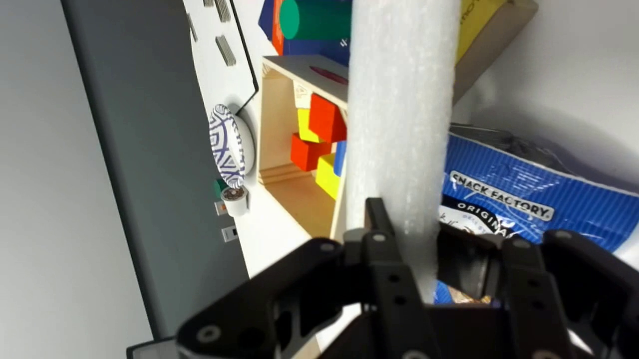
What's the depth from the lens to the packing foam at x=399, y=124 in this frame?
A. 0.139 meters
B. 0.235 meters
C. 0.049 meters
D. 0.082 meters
A. 0.139 meters
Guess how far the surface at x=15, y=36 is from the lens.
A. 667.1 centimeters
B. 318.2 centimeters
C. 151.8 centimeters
C. 151.8 centimeters
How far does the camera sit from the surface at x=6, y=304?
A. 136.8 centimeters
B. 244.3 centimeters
A. 136.8 centimeters
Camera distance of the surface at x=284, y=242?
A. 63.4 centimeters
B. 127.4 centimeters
A. 63.4 centimeters
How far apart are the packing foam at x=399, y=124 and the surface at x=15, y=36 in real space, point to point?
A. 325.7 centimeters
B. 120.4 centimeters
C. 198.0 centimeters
C. 198.0 centimeters
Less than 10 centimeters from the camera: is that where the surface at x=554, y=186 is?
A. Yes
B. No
B. No
